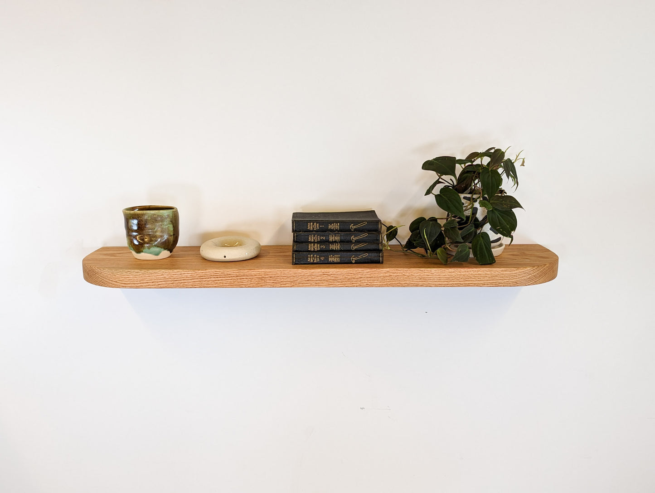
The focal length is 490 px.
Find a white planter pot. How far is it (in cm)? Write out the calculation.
Position in the image: (486, 227)
Opposite edges: (464, 193), (500, 253)
Size in the image = sqrt((500 - 464)**2 + (253 - 193)**2) = 70 px
True size ~ 13.5 cm
Depth = focal length * true size / size in the image = 490 * 13.5 / 70 = 94.5 cm
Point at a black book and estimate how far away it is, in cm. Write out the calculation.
Position in the image: (335, 221)
Opposite edges: (291, 222), (380, 222)
Size in the image = 380 - 291 = 89 px
True size ~ 16.8 cm
Depth = focal length * true size / size in the image = 490 * 16.8 / 89 = 92.5 cm
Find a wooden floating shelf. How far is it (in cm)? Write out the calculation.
Position in the image: (311, 277)
Opposite edges: (85, 270), (556, 270)
Size in the image = 556 - 85 = 471 px
True size ~ 85.9 cm
Depth = focal length * true size / size in the image = 490 * 85.9 / 471 = 89.4 cm
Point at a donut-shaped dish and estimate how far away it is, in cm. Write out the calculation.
Position in the image: (230, 248)
Opposite edges: (200, 250), (260, 247)
Size in the image = sqrt((260 - 200)**2 + (250 - 247)**2) = 60 px
True size ~ 11.6 cm
Depth = focal length * true size / size in the image = 490 * 11.6 / 60 = 94.7 cm
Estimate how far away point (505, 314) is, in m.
1.09
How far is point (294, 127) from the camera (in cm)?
101.7
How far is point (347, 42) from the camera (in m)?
0.99
